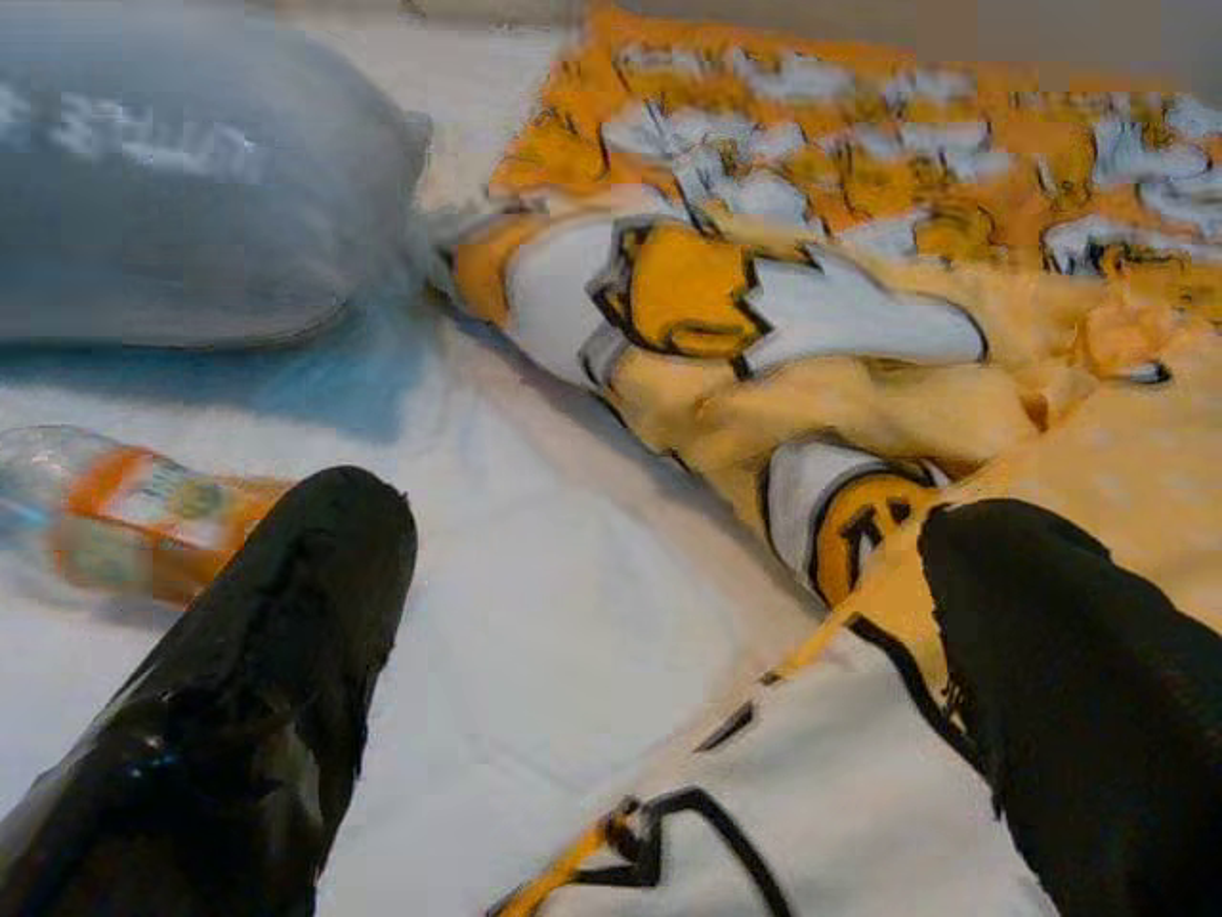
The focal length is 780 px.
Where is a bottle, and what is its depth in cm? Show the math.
Pixel: (115, 507)
Edges: (111, 595), (147, 449)
Size in the image = sqrt((147 - 111)^2 + (595 - 449)^2) = 150 px
Actual size: about 5.2 cm
Depth = focal length * actual size / size in the image = 780 * 5.2 / 150 = 27.0 cm
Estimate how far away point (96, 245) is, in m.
0.32
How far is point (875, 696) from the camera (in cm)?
22.6
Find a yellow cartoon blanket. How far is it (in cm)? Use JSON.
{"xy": [860, 327], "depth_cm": 32.7}
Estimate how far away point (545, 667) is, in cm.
27.9
